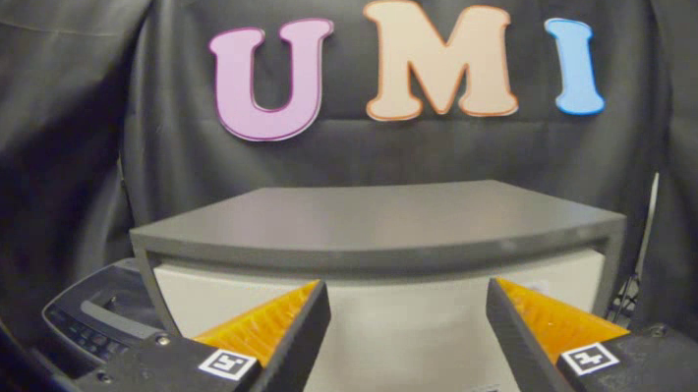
does the spot at pixel (410, 162) exceed 400mm in distance from the camera
Yes

I'm checking: the spot at pixel (391, 270) further than 300mm from the camera?
No

Which is closer to where the photo was taken from, the spot at pixel (488, 351) or the spot at pixel (529, 169)? Answer in a sentence.
That's the spot at pixel (488, 351).

Of the spot at pixel (328, 271) and the spot at pixel (528, 127), which sits deeper in the scene? Answer in a sentence.
I think the spot at pixel (528, 127).

What depth would a depth sensor at the camera report for the spot at pixel (468, 131) in millimetres? Tell me briefly.
620mm from the camera.

Measure the spot at pixel (529, 169) to the spot at pixel (328, 271), straight line. I need it in millimetres. Tell me briefly.
Looks like 615mm.

